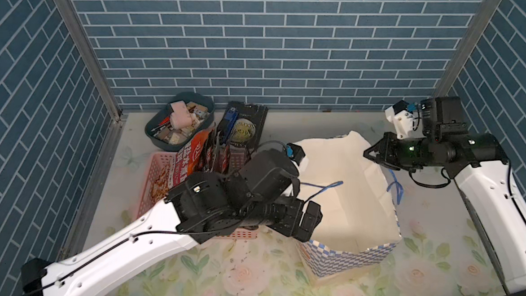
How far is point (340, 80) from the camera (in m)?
1.176
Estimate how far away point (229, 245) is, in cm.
90.9
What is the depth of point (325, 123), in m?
1.217
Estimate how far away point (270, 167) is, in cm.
43.4
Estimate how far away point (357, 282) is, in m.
0.846
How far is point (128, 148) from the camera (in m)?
1.126
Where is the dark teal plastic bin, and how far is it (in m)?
(163, 130), 1.143 m
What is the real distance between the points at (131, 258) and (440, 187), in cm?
53.9
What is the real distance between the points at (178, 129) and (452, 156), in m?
0.845
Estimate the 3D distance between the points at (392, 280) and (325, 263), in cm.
29.2
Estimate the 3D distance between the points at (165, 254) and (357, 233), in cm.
63.1
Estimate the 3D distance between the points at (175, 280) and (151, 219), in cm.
51.2
